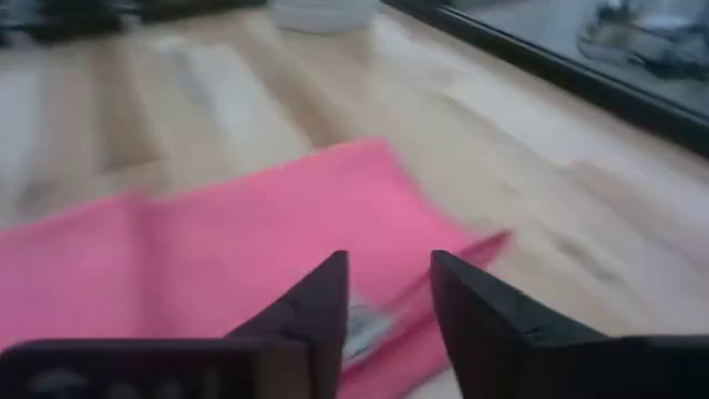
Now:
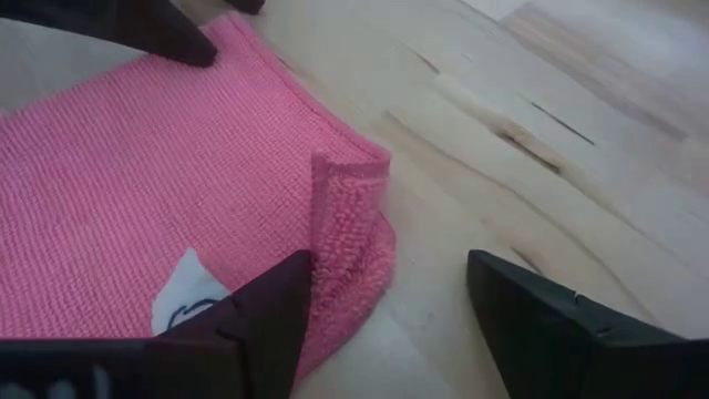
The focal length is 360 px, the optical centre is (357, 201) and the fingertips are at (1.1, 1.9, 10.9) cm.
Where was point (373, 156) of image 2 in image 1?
[485, 235]
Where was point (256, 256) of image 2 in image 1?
[394, 287]
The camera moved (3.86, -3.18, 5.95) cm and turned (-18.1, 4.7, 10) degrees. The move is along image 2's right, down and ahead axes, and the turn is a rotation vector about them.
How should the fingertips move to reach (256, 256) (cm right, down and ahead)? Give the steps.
In image 1: (394, 287)
Lens distortion: small
With the camera's turn undone = (394, 287) rotated by (18.1, -4.7, -10) degrees = (368, 167)
Disparity in x = 368 - 256 = 112 px
Pixels from centre = 368 - 357 = 11 px
Depth = (focal length * move right - pixels from centre * move ahead) / disparity = (360 * 3.86 - 11 * 5.95) / 112 = (1389.6 - 65.45) / 112 = 1324.15 / 112 = 11.8 cm
Right of the camera = (x - centre x) * depth / focal length = (256 - 357) * 11.8 / 360 = -3.3 cm
Down from the camera = (y - centre y) * depth / focal length = (256 - 201) * 11.8 / 360 = 1.8 cm
Offset = (right, down, depth) - fingertips = (-3.3, 1.8, 11.8) - (1.1, 1.9, 10.9) = (-4.4, -0.1, 0.9) cm
Would the fingertips close on that exact spot? maybe
